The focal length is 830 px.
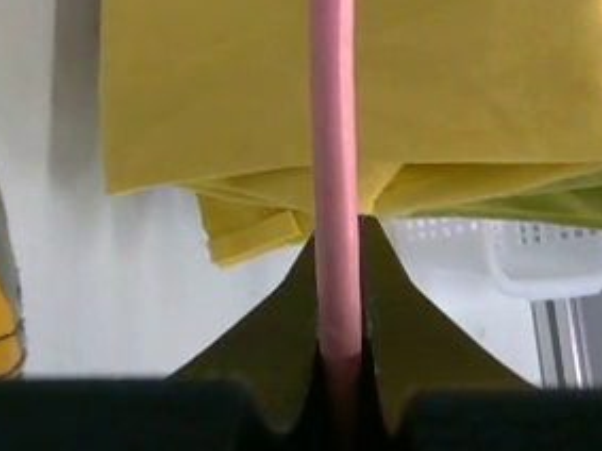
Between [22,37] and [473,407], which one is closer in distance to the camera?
[473,407]

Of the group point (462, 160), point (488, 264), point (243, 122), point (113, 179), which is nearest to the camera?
point (462, 160)

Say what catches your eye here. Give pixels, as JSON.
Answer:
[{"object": "pink hanger", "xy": [339, 43]}]

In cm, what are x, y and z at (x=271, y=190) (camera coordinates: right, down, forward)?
(-1.3, -1.6, 36.5)

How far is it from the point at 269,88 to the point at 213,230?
0.087 m

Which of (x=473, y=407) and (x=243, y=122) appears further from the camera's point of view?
(x=243, y=122)

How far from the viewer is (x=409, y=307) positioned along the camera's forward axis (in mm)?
104

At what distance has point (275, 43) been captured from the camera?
366 mm

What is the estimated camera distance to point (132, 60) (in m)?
0.419

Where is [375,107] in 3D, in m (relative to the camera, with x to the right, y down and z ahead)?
(0.030, -0.048, 0.333)

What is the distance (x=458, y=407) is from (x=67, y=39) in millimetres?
467

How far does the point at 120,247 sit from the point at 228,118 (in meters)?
0.136

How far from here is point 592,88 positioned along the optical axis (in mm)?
283

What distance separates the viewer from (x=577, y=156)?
0.289 meters

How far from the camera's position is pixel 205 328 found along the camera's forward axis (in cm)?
52.0

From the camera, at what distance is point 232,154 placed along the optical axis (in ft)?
1.220

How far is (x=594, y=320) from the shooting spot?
3.062ft

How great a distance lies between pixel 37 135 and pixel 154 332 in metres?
0.130
